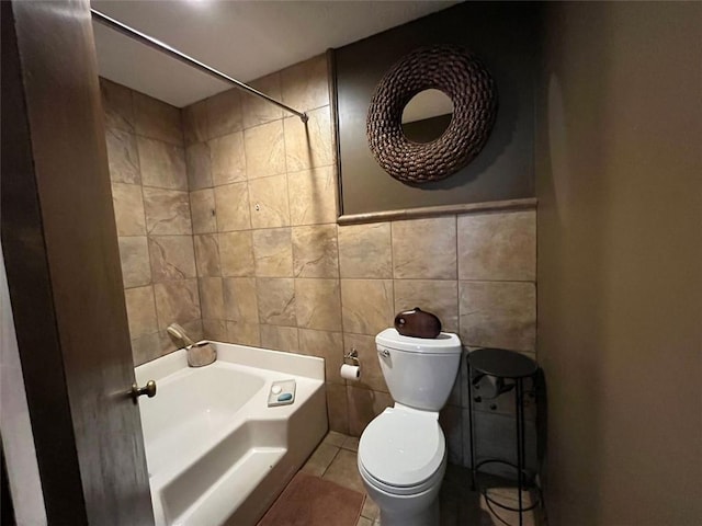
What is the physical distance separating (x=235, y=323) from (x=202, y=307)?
35cm

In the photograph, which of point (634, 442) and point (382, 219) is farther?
point (382, 219)

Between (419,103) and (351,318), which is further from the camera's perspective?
(351,318)

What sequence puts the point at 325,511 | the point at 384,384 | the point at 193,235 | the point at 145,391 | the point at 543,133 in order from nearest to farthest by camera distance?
the point at 145,391
the point at 543,133
the point at 325,511
the point at 384,384
the point at 193,235

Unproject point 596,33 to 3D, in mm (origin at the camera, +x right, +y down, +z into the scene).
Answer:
(543, -509, 603)

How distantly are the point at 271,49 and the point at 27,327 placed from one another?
1711mm

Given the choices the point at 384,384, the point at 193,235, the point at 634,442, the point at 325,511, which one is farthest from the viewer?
the point at 193,235

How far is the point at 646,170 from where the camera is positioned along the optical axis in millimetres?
433

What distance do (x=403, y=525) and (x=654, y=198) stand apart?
1.31m

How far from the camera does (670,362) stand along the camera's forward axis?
382mm

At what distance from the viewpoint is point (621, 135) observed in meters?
0.51

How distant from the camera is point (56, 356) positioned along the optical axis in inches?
14.6

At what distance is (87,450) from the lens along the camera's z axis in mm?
425

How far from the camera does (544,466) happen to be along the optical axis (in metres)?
1.22

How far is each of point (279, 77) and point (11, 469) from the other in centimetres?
197

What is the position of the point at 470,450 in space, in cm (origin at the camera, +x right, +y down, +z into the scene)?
(63, 99, 144)

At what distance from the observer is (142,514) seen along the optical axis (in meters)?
0.64

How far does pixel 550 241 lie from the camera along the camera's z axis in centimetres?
102

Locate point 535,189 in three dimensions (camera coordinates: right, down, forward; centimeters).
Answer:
(83, -33, 122)

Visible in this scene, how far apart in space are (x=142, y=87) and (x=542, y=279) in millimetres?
2552

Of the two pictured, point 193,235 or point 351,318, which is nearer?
point 351,318

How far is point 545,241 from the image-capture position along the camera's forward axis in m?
1.08

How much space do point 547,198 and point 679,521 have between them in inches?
37.6
